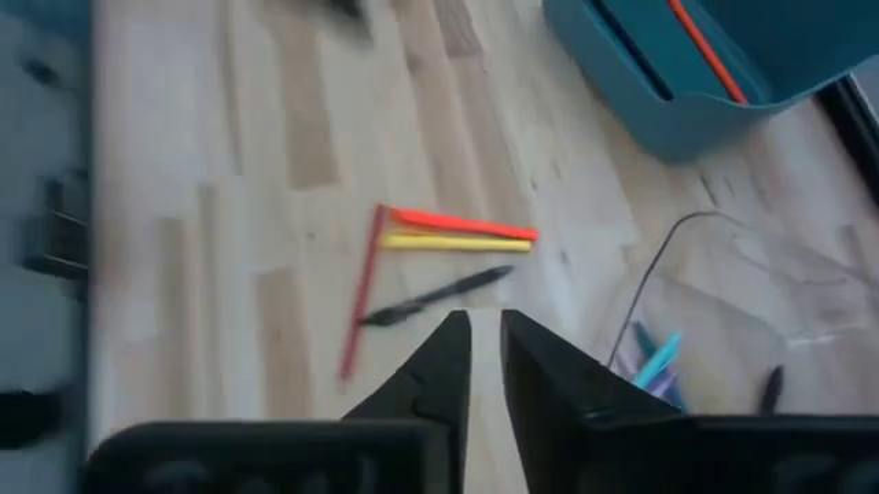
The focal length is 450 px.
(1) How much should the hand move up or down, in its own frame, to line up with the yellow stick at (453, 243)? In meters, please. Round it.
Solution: down: 0.08
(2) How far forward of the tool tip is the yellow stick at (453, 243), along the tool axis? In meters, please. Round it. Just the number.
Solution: 0.28
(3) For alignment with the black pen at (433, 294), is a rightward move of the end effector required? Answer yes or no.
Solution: No.
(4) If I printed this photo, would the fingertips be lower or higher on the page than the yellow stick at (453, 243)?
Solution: Lower.
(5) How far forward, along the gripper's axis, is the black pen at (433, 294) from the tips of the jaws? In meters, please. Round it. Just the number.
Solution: 0.26
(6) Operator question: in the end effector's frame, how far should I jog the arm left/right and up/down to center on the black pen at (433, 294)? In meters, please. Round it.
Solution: left: 0.02, down: 0.12
